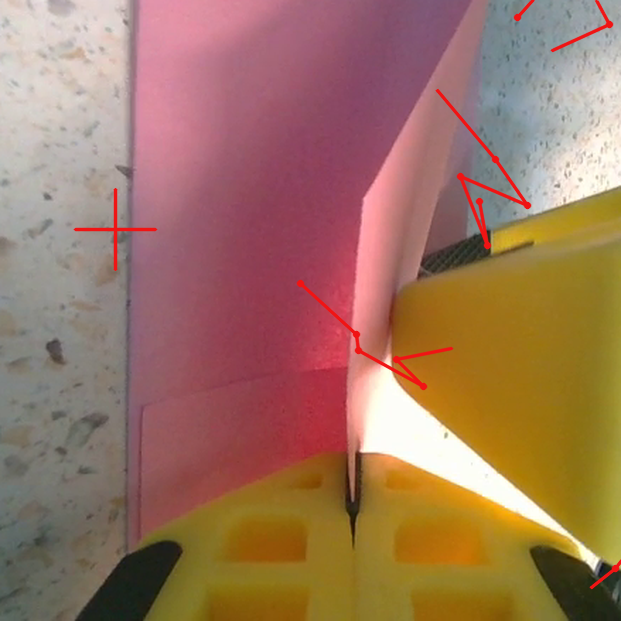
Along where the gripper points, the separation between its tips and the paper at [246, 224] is 1.8 centimeters.
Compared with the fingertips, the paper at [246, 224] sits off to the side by 1.8 centimeters left.
